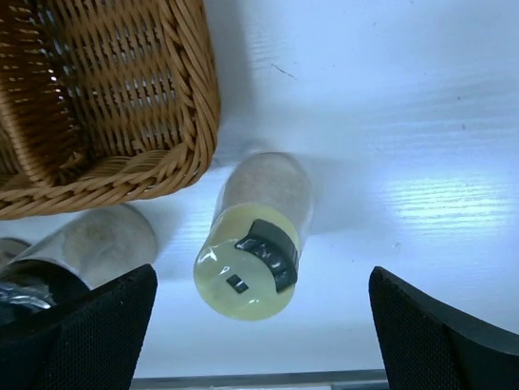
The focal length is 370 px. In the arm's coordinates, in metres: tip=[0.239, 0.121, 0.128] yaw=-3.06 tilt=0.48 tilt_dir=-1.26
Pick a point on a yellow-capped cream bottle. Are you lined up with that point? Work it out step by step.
Yellow-capped cream bottle: pixel (249, 243)
Where the gripper would land: (265, 258)
Offset right in the image ~ -0.006 m
Offset up in the image ~ 0.007 m
Image right, in the arm's axes = (cos(yaw), sin(yaw)) = (cos(-3.06), sin(-3.06)) = (-0.997, -0.082)
Image up, in the arm's axes = (-sin(yaw), cos(yaw)) = (0.082, -0.997)
Move = offset right * image right + offset up * image up = -0.006 * (-0.997, -0.082) + 0.007 * (0.082, -0.997) = (0.007, -0.006) m
Target = tip + move = (0.239, 0.121) + (0.007, -0.006) = (0.246, 0.115) m
Distance to move = sqrt(0.007**2 + (-0.006)**2) = 0.009 m
Lined up (within 0.02 m)? 0.009 < 0.02, so yes
